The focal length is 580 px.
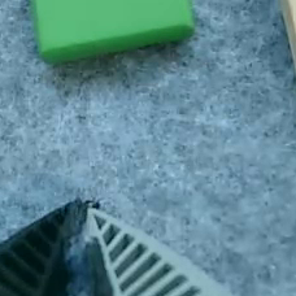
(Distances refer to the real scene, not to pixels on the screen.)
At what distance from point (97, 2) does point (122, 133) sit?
0.030 m

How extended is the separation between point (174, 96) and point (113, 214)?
30 millimetres

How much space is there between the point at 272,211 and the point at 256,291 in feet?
0.058

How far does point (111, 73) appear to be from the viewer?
0.443 ft

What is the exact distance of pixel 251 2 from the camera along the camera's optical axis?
133 millimetres

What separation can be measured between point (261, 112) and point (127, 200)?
36 mm

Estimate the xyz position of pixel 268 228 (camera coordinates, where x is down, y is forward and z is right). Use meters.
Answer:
(0.017, 0.130, 0.026)

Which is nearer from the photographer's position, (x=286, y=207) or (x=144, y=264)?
(x=144, y=264)

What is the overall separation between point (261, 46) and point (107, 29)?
0.035 m

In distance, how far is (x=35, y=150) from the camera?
0.135 m

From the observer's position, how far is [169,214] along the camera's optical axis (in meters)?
0.132

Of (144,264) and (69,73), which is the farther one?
(69,73)

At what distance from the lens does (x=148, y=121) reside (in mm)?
134

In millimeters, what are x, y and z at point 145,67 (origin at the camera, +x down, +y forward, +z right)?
(-18, 134, 0)

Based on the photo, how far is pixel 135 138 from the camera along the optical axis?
13.4 centimetres

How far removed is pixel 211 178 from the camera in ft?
0.432

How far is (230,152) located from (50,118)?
0.138ft

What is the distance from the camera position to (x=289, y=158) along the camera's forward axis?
13.0cm

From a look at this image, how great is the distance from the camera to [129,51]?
13.5cm

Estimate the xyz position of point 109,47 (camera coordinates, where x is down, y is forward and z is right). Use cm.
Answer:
(-2.2, 12.8, -0.8)
